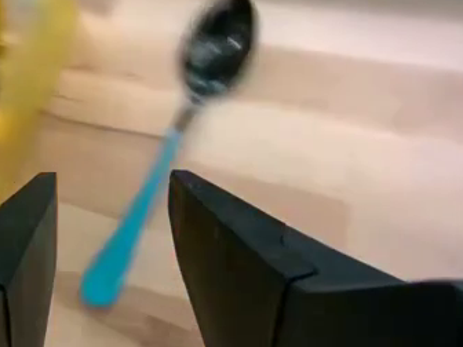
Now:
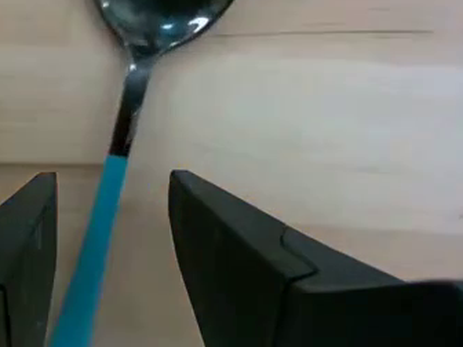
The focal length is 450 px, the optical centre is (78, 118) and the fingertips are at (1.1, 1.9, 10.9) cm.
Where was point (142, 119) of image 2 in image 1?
[193, 122]
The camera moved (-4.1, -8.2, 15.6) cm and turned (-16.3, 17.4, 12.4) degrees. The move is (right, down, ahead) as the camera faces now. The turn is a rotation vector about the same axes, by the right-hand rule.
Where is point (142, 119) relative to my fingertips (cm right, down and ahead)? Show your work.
Match in image 1: (193, 122)
Lens distortion: small
Corrected for the turn = (193, 122) rotated by (16.3, -17.4, -12.4) degrees = (40, -18)
Disparity in y = -18 - 119 = -137 px
Pixels from centre = -18 - 118 = -136 px
Depth = (focal length * move down - pixels from centre * move ahead) / disparity = (450 * (-8.2) - (-136) * 15.6) / (-137) = (-3690 - (-2121.6)) / (-137) = -1568.4 / (-137) = 11.4 cm
Right of the camera = (x - centre x) * depth / focal length = (142 - 78) * 11.4 / 450 = 1.6 cm
Down from the camera = (y - centre y) * depth / focal length = (119 - 118) * 11.4 / 450 = 0.0 cm
Offset = (right, down, depth) - fingertips = (1.6, 0.0, 11.4) - (1.1, 1.9, 10.9) = (0.5, -1.9, 0.5) cm
Between the fingers? maybe
